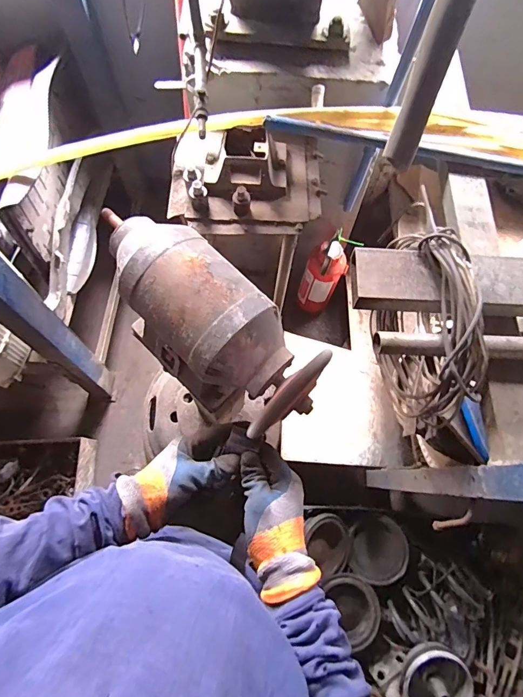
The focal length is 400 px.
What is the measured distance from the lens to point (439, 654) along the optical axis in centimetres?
115.1

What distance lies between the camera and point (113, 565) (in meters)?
0.370

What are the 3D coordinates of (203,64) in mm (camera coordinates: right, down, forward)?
(-110, -541, 720)

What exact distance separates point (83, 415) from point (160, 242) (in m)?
1.233

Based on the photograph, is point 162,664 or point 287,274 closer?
point 162,664

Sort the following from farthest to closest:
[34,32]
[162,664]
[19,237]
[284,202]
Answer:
1. [34,32]
2. [19,237]
3. [284,202]
4. [162,664]

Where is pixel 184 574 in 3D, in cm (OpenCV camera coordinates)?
(-6.6, 19.5, 36.1)

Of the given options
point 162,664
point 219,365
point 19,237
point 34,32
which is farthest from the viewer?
point 34,32

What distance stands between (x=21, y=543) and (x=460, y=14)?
64.8 centimetres

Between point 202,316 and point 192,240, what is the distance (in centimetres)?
9.9

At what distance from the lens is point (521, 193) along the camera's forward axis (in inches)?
55.24

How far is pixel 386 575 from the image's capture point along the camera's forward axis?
1289 mm

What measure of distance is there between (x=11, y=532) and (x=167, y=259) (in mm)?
304

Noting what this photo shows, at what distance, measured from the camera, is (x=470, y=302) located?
1.982 ft

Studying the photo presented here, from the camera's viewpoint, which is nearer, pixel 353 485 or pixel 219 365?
pixel 219 365

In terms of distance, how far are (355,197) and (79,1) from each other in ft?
3.173

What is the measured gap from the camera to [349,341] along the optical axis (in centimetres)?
150.1

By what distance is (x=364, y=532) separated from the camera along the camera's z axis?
4.578 feet

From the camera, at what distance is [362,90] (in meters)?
0.857

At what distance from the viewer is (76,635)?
0.293m

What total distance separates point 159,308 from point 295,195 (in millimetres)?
552

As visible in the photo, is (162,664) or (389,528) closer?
(162,664)

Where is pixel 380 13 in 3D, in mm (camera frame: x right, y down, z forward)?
(256, -722, 796)
